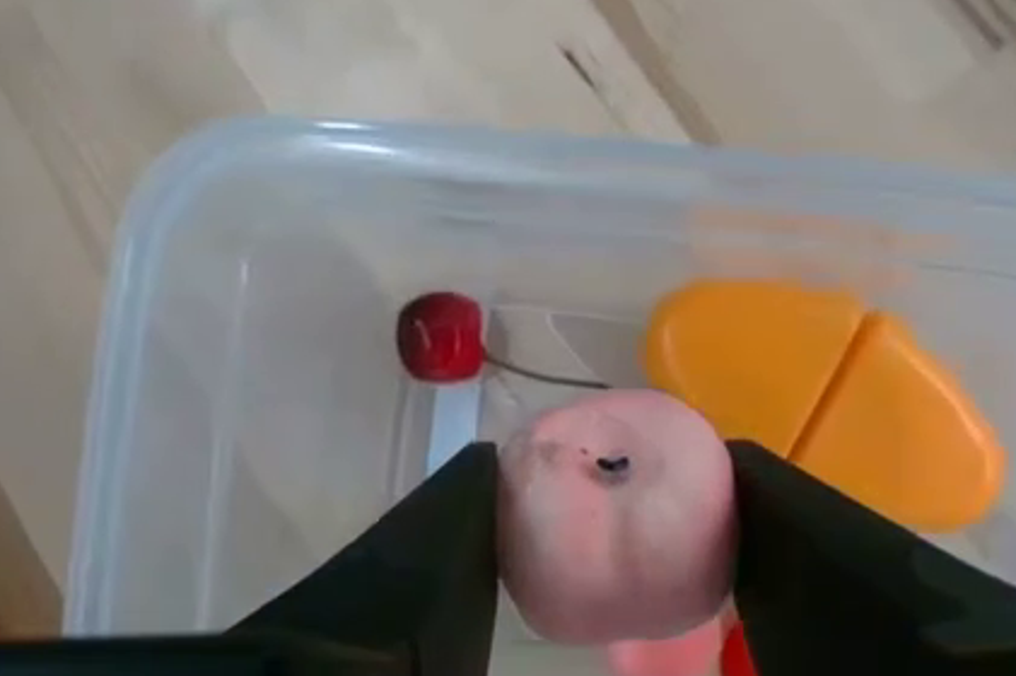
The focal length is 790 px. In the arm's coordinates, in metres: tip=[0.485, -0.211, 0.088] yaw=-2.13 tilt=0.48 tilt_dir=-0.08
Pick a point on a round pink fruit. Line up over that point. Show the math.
Round pink fruit: at (619, 539)
Going straight down, the gripper lands at: (622, 476)
Gap right in the image ≈ 0.003 m
Gap up in the image ≈ -0.004 m
Image right, in the arm's axes = (cos(yaw), sin(yaw)) = (cos(-2.13), sin(-2.13)) = (-0.531, -0.848)
Image up, in the arm's axes = (-sin(yaw), cos(yaw)) = (0.848, -0.531)
Move = gap right × image right + gap up × image up = 0.003 × (-0.531, -0.848) + (-0.004) × (0.848, -0.531) = (-0.005, 0.000) m
Target = tip + move = (0.485, -0.211) + (-0.005, 0.000) = (0.480, -0.211) m
Length of the move = √((-0.005)² + 0.000²) = 0.005 m
Lined up before moving (within 0.02 m)? 0.005 < 0.02, so yes
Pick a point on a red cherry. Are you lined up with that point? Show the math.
Red cherry: at (442, 339)
Going straight down, the gripper lands at: (622, 476)
Gap right in the image ≈ -0.054 m
Gap up in the image ≈ 0.025 m
Image right, in the arm's axes = (cos(yaw), sin(yaw)) = (cos(-2.13), sin(-2.13)) = (-0.531, -0.848)
Image up, in the arm's axes = (-sin(yaw), cos(yaw)) = (0.848, -0.531)
Move = gap right × image right + gap up × image up = -0.054 × (-0.531, -0.848) + 0.025 × (0.848, -0.531) = (0.050, 0.033) m
Target = tip + move = (0.485, -0.211) + (0.050, 0.033) = (0.535, -0.178) m
Length of the move = √(0.050² + 0.033²) = 0.060 m
Lined up (within 0.02 m)? 0.060 ≥ 0.02, so no
